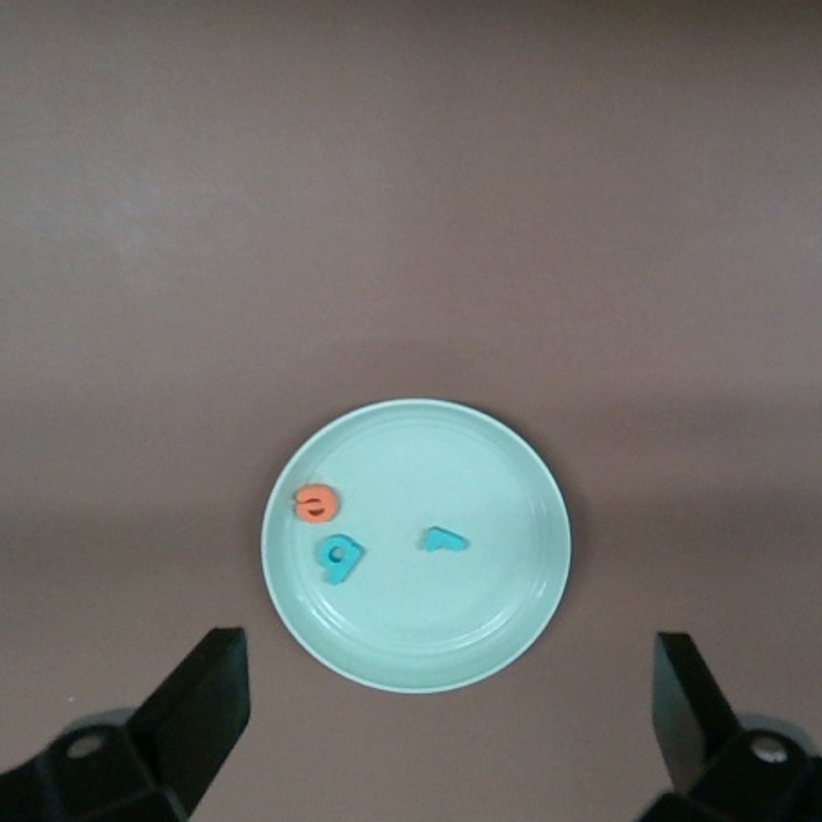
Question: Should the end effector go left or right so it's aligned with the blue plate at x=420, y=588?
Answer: Left.

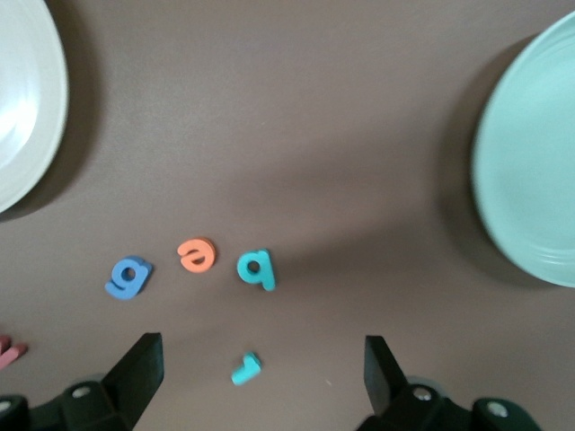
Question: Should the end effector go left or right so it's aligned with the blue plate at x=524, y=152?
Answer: Right.

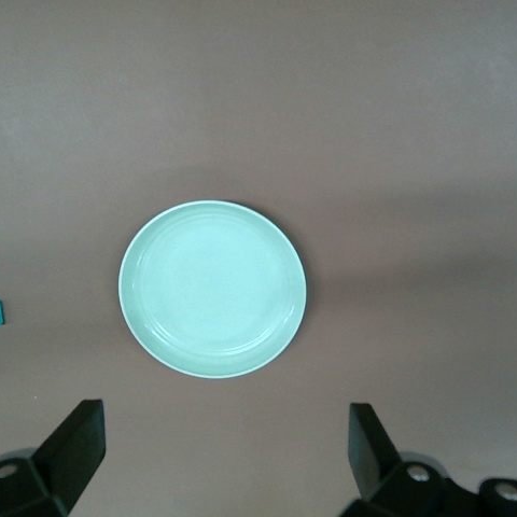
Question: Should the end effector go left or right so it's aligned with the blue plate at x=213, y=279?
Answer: Left.

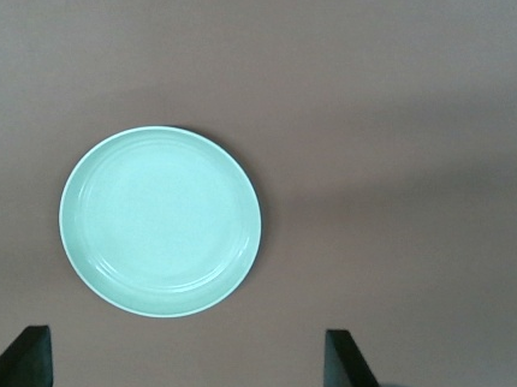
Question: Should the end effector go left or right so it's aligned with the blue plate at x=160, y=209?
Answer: Left.

